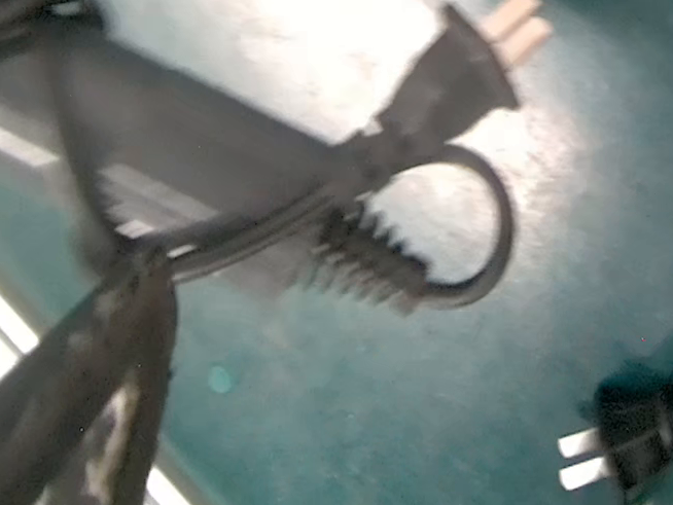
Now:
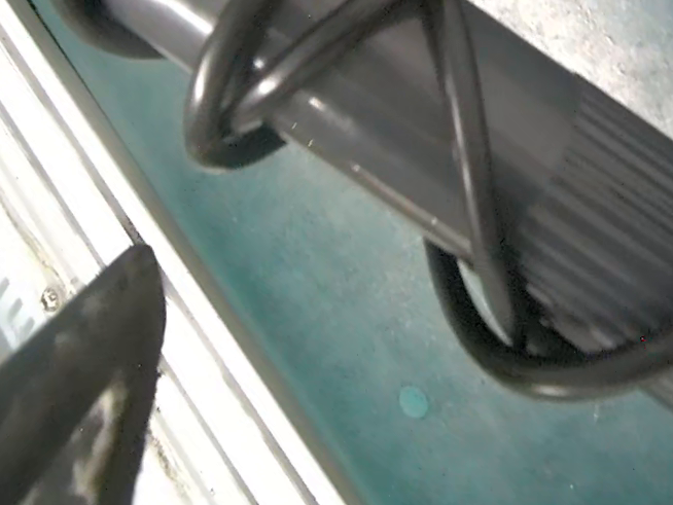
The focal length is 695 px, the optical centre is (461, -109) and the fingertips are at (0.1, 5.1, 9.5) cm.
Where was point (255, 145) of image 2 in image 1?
out of view
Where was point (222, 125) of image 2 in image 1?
out of view
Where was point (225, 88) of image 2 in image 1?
out of view
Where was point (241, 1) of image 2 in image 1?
out of view
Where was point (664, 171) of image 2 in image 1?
[240, 129]
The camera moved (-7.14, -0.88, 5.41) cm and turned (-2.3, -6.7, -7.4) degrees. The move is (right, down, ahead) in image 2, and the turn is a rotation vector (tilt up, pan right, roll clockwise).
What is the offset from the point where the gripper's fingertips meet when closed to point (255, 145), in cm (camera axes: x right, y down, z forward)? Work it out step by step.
In image 1: out of view, so can't triangulate
Estimated depth ≈ 11.1 cm
Right of the camera ≈ -3.3 cm
Down from the camera ≈ 3.8 cm
Offset = (right, down, depth) − fingertips = (-3.3, 3.8, 11.1) − (0.1, 5.1, 9.5) = (-3.4, -1.3, 1.6) cm
If I closed now, would that point be between the fingertips? no
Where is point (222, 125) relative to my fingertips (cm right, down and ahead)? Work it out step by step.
In image 1: out of view, so can't triangulate
Estimated depth ≈ 10.3 cm
Right of the camera ≈ -3.6 cm
Down from the camera ≈ 3.3 cm
Offset = (right, down, depth) − fingertips = (-3.6, 3.3, 10.3) − (0.1, 5.1, 9.5) = (-3.7, -1.8, 0.8) cm
If I closed now, would that point be between the fingertips? maybe
